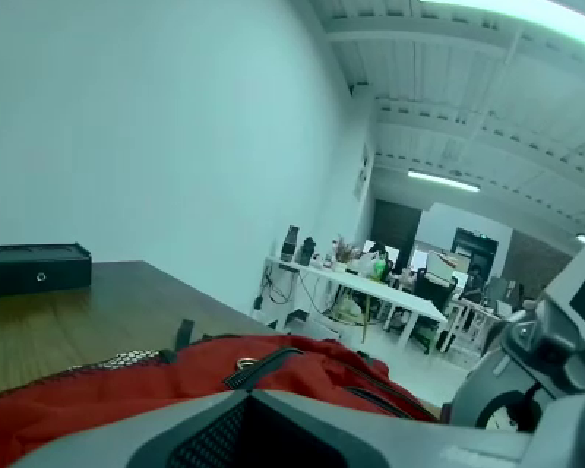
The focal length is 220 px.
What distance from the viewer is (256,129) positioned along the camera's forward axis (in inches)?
45.33

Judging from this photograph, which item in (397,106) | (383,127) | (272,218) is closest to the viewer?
(272,218)

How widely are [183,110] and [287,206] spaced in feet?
3.331

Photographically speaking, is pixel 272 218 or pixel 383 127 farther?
pixel 383 127

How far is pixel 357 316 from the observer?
2.390 m

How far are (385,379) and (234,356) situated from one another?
24.7 cm

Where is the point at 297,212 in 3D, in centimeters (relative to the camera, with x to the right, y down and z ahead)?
(4.2, -17.2, 183.9)

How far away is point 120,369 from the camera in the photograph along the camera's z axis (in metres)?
0.102

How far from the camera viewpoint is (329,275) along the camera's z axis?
4.833 ft

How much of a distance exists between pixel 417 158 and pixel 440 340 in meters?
3.048

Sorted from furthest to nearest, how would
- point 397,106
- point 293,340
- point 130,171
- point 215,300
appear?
point 397,106, point 130,171, point 215,300, point 293,340

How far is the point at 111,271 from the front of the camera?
49.5 centimetres

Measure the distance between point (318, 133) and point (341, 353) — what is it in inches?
73.50

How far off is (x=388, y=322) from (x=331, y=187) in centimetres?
210.8

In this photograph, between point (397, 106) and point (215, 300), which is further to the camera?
point (397, 106)

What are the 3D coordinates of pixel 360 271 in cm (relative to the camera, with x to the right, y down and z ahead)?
(75.5, 38.9, 244.7)

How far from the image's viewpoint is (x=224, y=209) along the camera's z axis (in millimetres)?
1060

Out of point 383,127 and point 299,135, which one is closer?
point 299,135

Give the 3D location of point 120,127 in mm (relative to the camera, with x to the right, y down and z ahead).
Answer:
(-500, -364, 550)

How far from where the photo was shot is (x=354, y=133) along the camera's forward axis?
8.133ft

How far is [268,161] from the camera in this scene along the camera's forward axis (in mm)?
1314

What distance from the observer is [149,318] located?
34.4 cm

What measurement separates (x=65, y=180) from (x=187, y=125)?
19.14 inches
